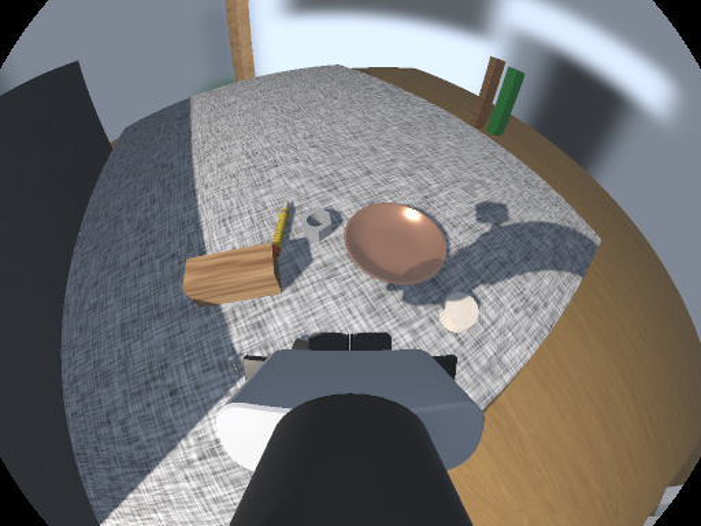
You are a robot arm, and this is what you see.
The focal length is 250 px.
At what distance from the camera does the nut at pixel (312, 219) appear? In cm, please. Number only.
34.1
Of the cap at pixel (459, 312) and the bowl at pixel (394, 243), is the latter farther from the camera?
Yes.
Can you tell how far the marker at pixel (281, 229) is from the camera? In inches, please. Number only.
12.7
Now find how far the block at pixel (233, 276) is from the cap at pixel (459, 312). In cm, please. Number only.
25.1
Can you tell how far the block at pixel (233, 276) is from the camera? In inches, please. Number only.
9.6
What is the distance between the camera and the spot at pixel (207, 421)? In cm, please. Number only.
19.3
